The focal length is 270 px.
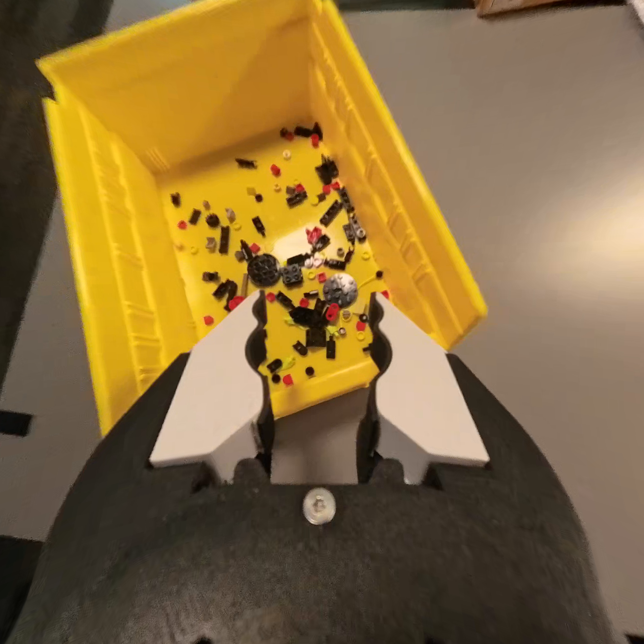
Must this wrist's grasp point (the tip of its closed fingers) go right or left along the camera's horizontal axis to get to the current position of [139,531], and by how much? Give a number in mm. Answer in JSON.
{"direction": "left", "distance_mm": 34}

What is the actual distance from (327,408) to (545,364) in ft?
0.618

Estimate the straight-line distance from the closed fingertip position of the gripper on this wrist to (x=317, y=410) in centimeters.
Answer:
12.4

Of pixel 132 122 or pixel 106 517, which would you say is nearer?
pixel 106 517

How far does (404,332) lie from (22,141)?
1973 millimetres

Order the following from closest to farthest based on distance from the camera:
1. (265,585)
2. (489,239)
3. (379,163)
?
(265,585) → (379,163) → (489,239)

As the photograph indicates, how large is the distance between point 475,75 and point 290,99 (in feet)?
0.665

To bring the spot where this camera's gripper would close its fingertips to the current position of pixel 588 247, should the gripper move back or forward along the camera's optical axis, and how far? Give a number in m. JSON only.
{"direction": "forward", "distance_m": 0.094}

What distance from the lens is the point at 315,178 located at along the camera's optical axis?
27.6 centimetres

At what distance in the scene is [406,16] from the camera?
31.3cm

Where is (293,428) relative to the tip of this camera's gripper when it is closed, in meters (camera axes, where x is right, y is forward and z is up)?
(-0.025, 0.081, -0.107)

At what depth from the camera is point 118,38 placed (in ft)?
0.640

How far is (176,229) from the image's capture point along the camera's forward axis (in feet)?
0.909

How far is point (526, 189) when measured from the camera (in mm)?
262

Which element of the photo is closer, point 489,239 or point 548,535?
point 548,535

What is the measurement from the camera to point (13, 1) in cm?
142.1

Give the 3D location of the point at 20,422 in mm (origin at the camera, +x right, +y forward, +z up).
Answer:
(-280, 252, -94)

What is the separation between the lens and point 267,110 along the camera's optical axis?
0.884 ft

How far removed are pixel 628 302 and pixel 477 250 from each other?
0.429 ft

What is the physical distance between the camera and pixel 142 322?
0.194 metres

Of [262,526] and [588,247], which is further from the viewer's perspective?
[588,247]

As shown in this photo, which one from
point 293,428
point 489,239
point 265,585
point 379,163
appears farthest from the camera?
point 489,239

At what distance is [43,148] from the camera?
1211mm

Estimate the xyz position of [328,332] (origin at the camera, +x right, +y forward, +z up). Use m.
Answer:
(0.006, 0.245, -0.010)

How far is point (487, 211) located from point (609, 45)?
236mm

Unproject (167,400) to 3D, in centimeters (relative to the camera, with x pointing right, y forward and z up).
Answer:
(-4.3, 7.5, -2.2)

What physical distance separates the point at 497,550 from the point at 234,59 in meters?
0.331
